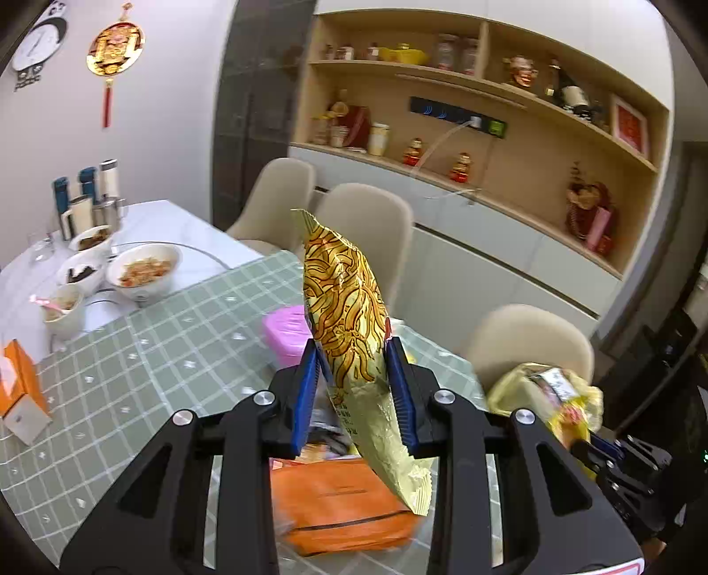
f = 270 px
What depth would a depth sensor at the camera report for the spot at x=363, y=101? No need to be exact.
1255 mm
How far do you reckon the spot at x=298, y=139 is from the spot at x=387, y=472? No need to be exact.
1479 mm
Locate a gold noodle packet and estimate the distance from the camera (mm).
x=345, y=309, 112 mm
